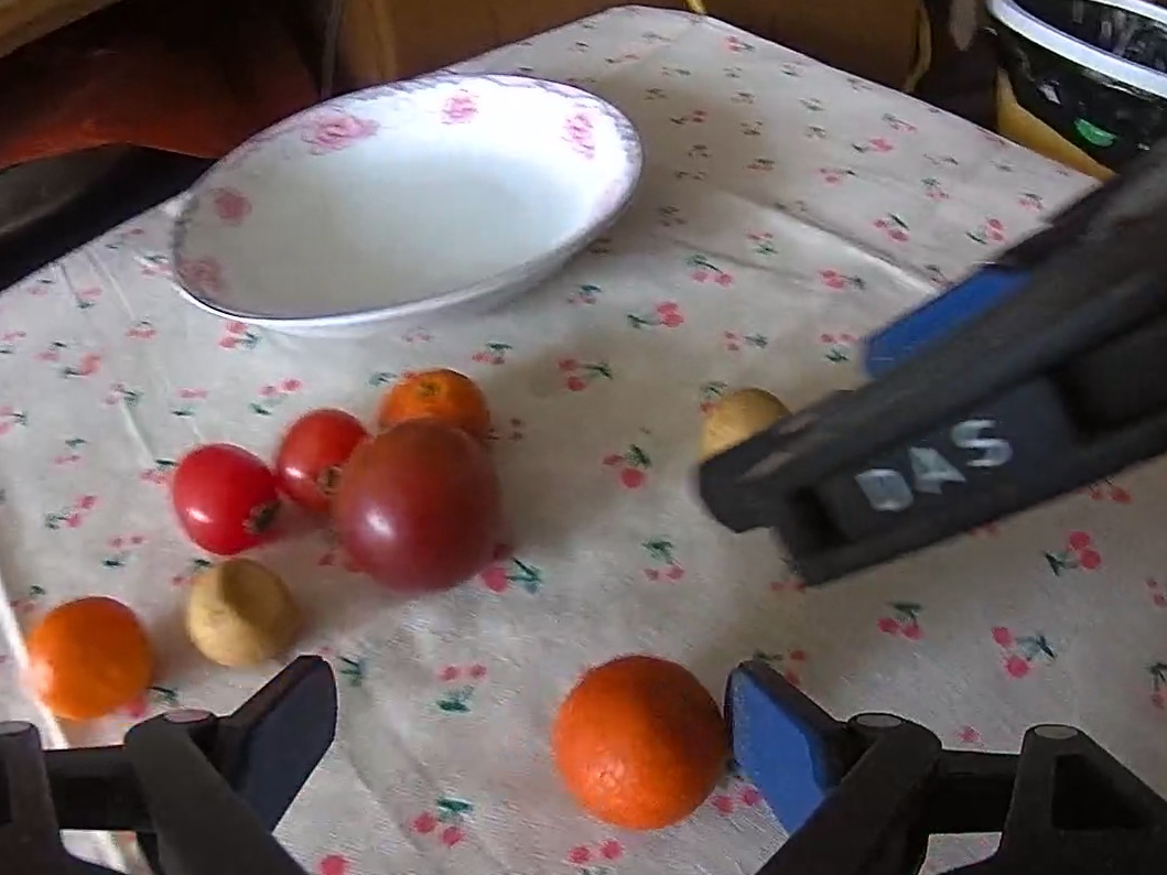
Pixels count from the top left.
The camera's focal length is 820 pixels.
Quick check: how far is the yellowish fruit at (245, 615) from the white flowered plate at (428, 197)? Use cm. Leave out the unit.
20.9
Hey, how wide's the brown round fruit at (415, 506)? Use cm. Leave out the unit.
3.9
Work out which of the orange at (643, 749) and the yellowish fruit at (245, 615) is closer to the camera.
orange
